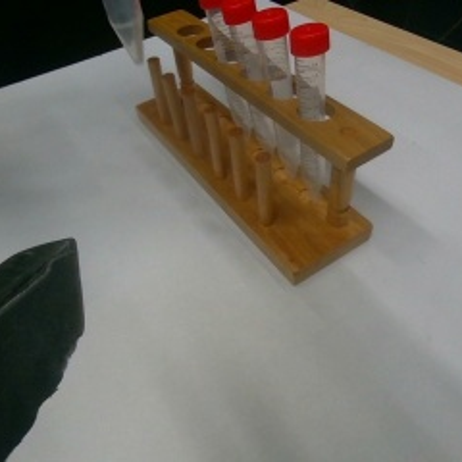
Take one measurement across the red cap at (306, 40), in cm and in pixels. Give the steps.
Physical size ≈ 1.9 cm
Edges: (291, 40), (328, 40)
Size in the image = 328 - 291 = 37 px
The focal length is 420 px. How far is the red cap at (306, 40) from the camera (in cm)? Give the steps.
Depth = focal length × physical size / size in the image = 420 × 1.9 / 37 = 21.6 cm
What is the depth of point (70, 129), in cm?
40.5
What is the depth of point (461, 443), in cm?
20.2
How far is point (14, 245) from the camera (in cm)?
30.7
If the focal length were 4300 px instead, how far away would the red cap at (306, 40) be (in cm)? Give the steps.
Depth = focal length × physical size / size in the image = 4300 × 1.9 / 37 = 220.8 cm
